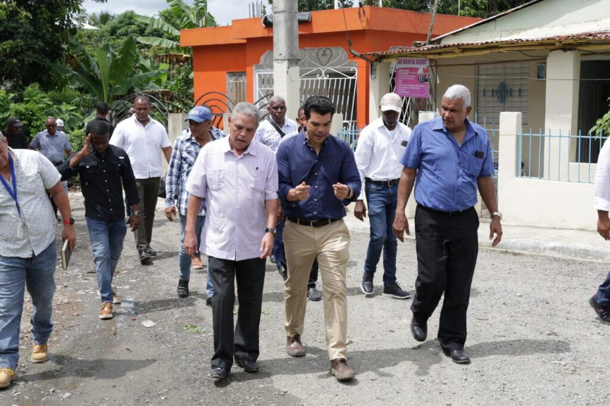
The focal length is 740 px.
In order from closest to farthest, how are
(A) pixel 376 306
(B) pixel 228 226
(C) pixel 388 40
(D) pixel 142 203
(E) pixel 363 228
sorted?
(B) pixel 228 226 < (A) pixel 376 306 < (D) pixel 142 203 < (E) pixel 363 228 < (C) pixel 388 40

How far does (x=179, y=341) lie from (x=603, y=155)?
3866 millimetres

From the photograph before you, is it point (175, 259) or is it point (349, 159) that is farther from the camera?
point (175, 259)

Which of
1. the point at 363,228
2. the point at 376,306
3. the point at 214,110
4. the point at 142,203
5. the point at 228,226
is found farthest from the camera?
the point at 214,110

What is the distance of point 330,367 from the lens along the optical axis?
546cm

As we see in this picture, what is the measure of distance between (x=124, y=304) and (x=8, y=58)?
14647mm

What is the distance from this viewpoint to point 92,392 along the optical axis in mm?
5172

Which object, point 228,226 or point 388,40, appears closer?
point 228,226

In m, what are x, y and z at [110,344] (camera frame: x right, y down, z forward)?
(-1.65, 1.20, 6.25)

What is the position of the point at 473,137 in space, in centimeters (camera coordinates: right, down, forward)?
(126, -49, 550)

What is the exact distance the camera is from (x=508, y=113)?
11219 millimetres

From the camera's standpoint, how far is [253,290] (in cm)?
535

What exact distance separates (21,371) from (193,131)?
2.75m

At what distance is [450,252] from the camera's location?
219 inches

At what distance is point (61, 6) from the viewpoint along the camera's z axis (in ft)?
68.0

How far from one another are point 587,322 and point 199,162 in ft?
12.1

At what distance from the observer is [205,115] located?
23.3 ft

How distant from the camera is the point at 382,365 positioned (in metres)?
5.49

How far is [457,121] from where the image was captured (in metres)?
5.40

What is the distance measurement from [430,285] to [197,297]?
299cm

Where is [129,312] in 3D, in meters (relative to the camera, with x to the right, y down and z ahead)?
(-1.73, 1.08, 7.25)

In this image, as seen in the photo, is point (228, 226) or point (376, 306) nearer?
point (228, 226)

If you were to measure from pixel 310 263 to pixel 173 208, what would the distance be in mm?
2249
